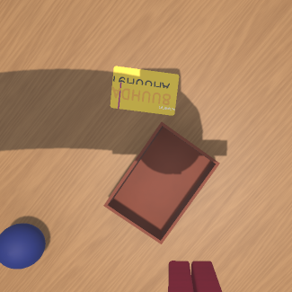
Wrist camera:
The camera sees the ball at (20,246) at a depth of 35.9 cm.
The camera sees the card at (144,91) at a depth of 39.2 cm.
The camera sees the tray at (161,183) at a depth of 39.1 cm.
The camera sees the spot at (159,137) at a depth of 39.0 cm.
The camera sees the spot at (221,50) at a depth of 38.2 cm.
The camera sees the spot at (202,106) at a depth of 38.6 cm.
